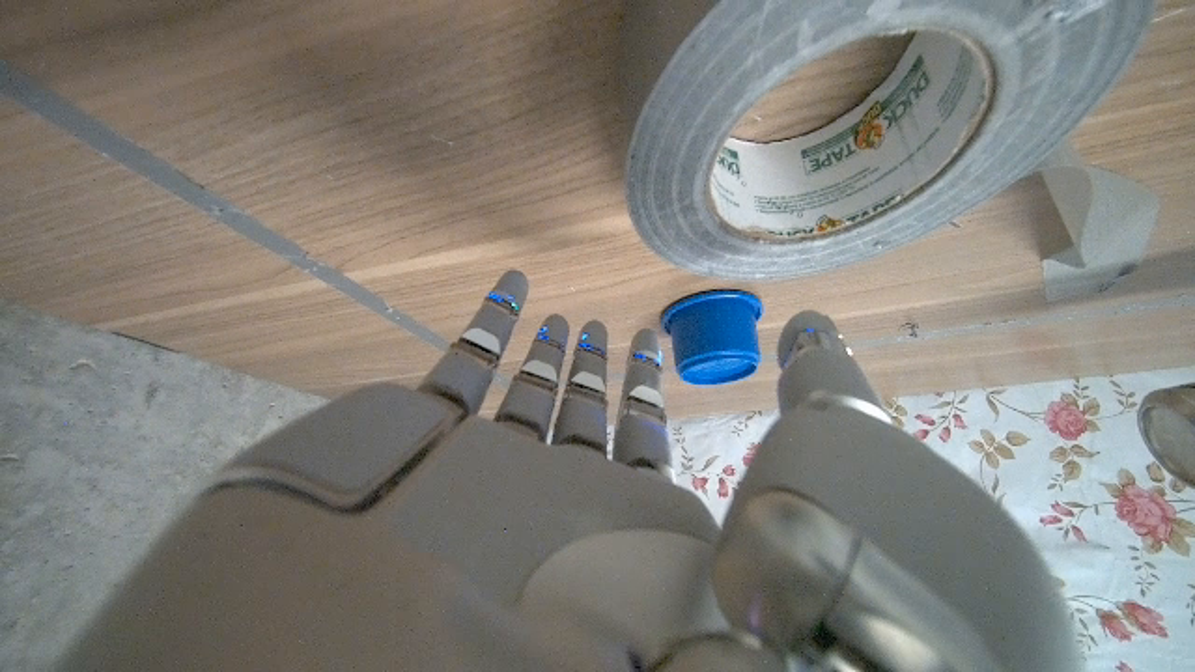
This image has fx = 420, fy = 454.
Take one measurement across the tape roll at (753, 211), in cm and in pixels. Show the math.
Actual size ≈ 12.4 cm
Edge pixels: (632, 140), (1063, 140)
Size in pixels = 1063 − 632 = 431 px
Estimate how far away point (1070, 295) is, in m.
0.34
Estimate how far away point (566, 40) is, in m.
0.14
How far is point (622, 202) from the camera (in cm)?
21.7
